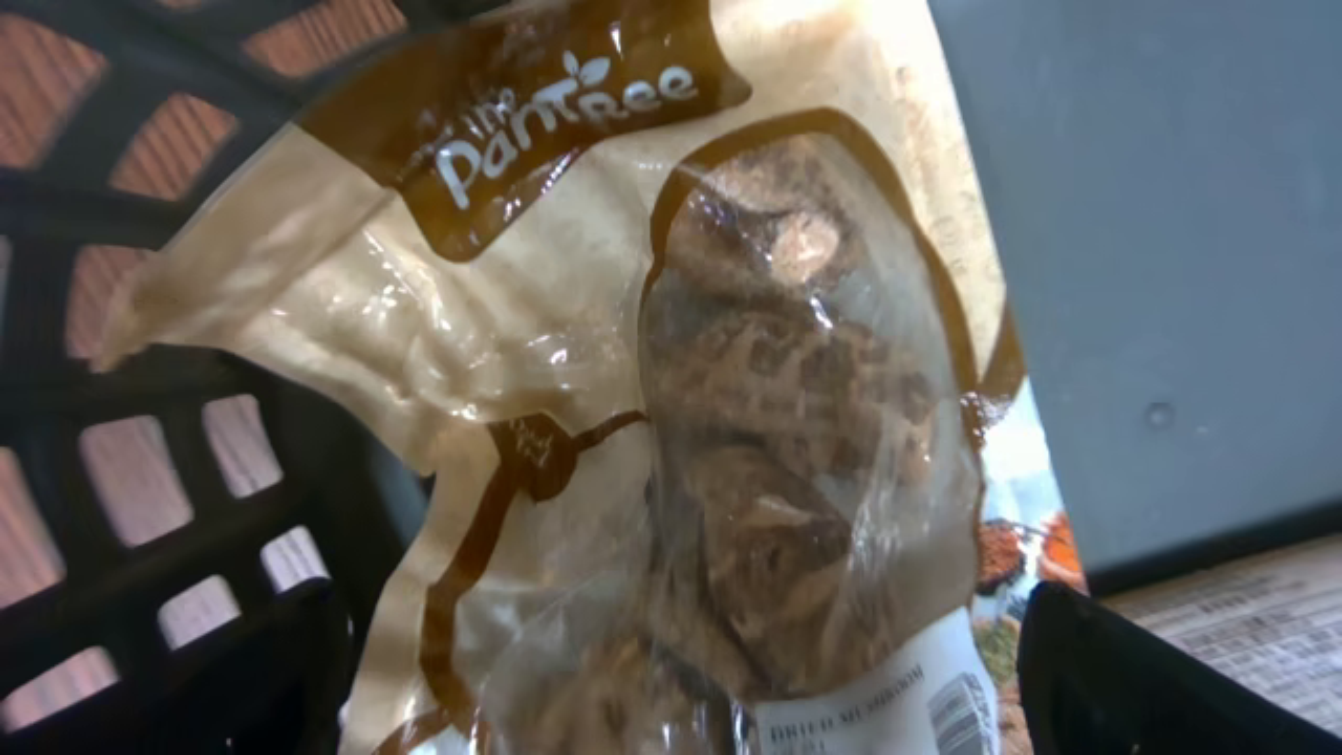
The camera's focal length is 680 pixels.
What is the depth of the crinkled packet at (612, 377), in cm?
13.6
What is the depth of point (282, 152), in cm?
10.7
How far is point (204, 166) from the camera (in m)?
0.102
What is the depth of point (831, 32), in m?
0.125
